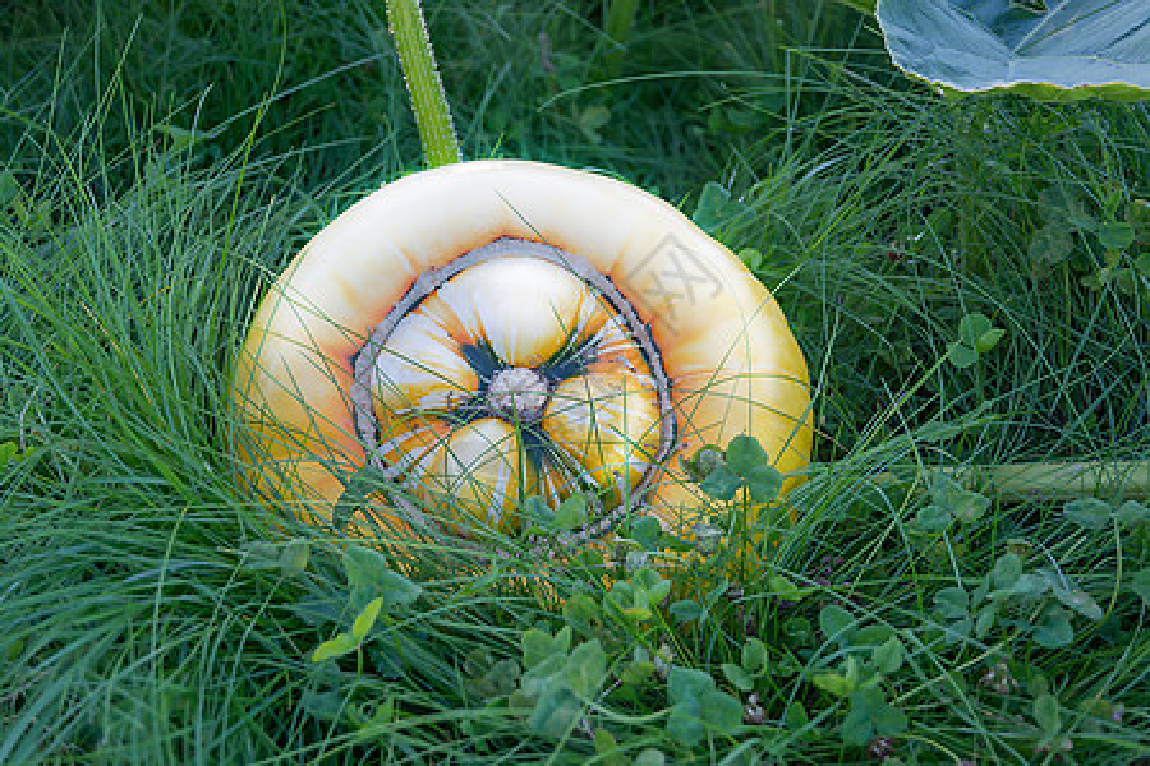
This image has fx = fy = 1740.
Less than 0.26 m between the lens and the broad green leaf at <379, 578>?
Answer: no
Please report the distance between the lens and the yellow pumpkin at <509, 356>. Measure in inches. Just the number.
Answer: 29.5
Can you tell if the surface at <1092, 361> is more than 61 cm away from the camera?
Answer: yes
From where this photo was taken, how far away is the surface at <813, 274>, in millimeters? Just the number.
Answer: 849
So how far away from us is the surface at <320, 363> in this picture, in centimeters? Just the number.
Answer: 74.3
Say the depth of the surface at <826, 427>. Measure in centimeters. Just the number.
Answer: 82.8
